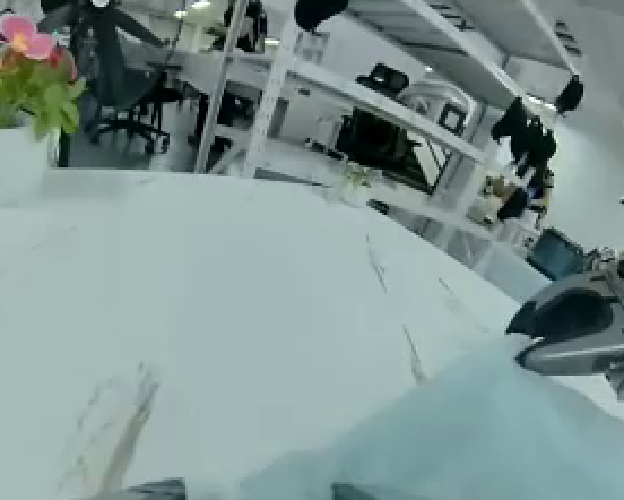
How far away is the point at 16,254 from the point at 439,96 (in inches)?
79.47

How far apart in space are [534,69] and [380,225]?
2.662m

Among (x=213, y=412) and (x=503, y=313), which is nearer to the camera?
(x=213, y=412)

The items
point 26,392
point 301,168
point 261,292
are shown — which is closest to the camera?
point 26,392

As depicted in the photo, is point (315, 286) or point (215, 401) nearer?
point (215, 401)

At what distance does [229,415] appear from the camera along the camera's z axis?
146mm

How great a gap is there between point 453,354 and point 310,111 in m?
5.809

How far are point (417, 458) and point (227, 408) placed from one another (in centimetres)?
10.6

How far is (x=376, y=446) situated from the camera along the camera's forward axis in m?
0.159

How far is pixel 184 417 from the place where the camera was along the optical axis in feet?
0.441

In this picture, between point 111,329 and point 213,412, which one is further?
point 111,329

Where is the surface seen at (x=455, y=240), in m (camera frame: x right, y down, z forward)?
(1.230, -0.102, 2.929)

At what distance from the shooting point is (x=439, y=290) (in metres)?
0.427

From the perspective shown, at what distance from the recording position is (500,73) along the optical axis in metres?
1.678

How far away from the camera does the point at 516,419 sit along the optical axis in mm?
209

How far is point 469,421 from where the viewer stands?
0.193m

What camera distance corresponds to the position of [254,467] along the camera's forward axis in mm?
126

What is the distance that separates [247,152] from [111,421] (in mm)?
1220

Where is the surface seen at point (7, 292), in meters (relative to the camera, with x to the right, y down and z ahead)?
(-0.176, 0.017, 0.152)

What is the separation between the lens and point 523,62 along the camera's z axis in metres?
2.324

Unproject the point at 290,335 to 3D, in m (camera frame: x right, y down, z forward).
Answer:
(-0.014, 0.057, 0.223)

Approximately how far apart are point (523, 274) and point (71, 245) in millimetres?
1820

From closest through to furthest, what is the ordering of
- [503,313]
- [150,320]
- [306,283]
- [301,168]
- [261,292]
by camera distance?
[150,320], [261,292], [306,283], [503,313], [301,168]
